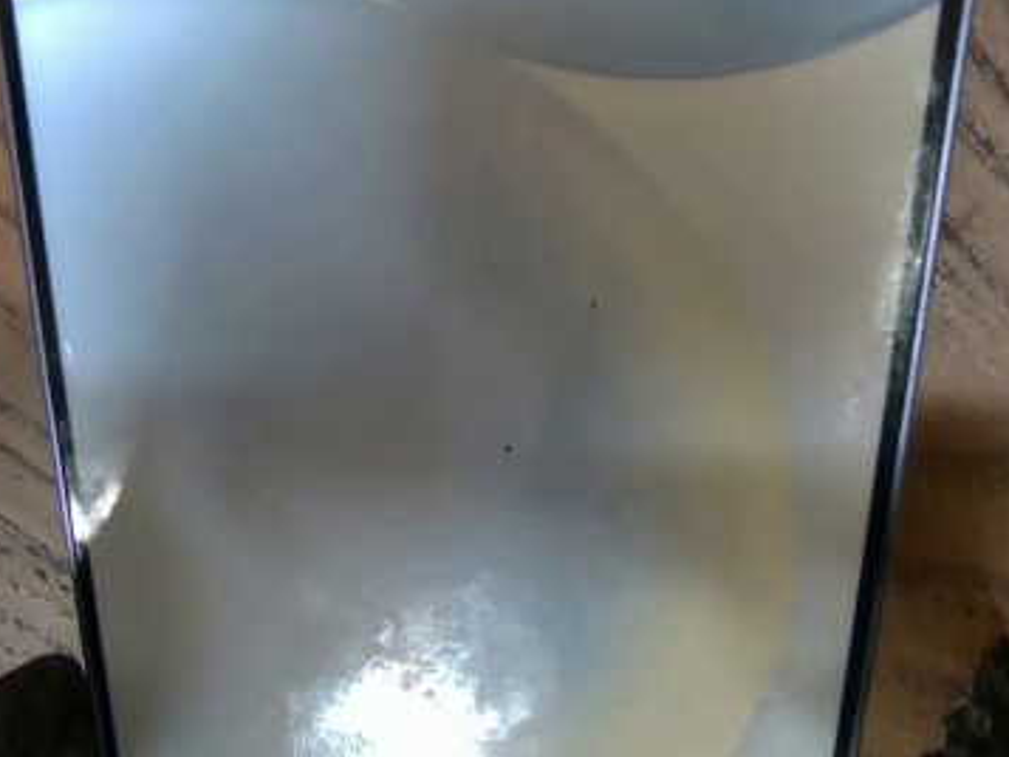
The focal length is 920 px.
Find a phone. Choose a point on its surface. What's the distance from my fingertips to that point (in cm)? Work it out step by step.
Where the fingertips would meet: at (536, 713), depth ≈ 9.5 cm
Phone: at (481, 142), depth ≈ 7.4 cm
Ahead = object depth - fingertip depth = 7.4 - 9.5 = -2.1 cm
Right of the fingertips ≈ -0.4 cm
Down from the fingertips ≈ -5.4 cm
Straight-line distance = sqrt(ahead^2 + right^2 + down^2) = sqrt((-2.1)^2 + (-0.4)^2 + (-5.4)^2) = 5.8 cm
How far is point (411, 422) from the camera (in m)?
0.082
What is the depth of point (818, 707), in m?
0.090
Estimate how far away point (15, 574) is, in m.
0.097
